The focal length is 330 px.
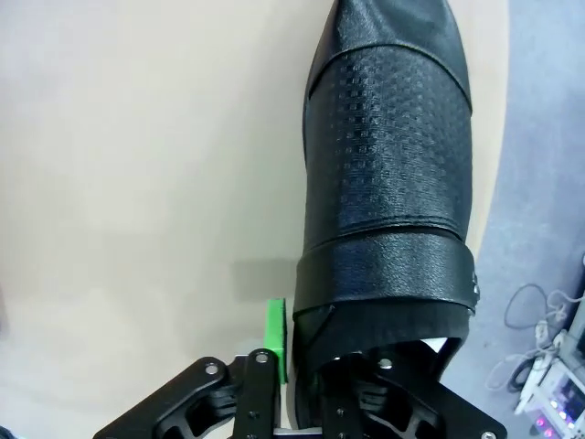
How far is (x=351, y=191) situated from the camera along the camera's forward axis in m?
0.118

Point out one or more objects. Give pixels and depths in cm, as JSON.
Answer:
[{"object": "shoe", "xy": [393, 183], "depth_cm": 11.4}]

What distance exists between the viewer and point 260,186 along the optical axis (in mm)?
179

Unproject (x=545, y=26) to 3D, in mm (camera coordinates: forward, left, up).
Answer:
(919, -1075, 847)

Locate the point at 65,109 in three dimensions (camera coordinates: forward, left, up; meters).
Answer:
(0.157, 0.136, 0.070)

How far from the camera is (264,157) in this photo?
17.5 cm

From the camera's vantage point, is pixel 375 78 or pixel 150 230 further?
pixel 150 230

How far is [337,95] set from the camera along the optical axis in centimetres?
12.8

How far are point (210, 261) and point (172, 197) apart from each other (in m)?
0.044

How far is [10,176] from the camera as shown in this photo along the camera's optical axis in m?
0.166

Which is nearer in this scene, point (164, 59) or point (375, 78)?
point (375, 78)

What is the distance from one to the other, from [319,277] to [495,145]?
15.2cm

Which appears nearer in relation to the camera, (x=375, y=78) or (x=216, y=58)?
(x=375, y=78)

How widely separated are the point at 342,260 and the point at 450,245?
0.037m

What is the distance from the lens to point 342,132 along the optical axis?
0.410 feet

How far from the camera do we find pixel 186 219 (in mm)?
183

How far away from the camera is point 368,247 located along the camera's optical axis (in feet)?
0.342

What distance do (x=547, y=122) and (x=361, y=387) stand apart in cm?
150.5
